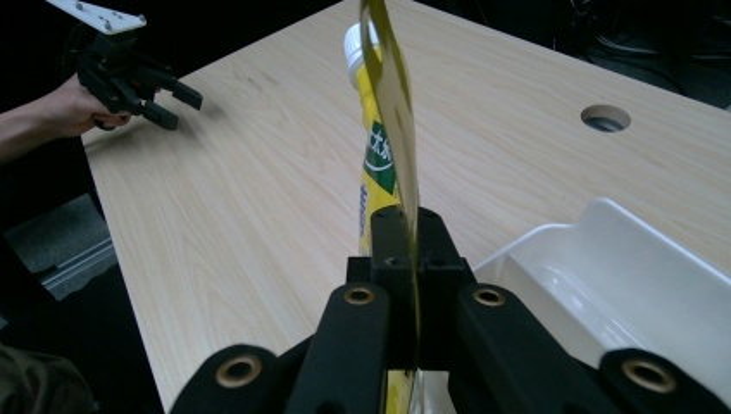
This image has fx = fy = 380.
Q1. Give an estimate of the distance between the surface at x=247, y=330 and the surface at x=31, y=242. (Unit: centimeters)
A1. 157.1

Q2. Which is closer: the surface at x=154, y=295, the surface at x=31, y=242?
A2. surface at x=154, y=295

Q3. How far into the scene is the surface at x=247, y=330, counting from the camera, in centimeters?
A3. 32.7

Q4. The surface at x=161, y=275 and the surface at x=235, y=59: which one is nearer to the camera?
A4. surface at x=161, y=275

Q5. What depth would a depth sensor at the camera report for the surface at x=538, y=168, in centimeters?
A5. 38.8

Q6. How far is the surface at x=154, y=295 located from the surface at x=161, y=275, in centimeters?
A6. 2.3

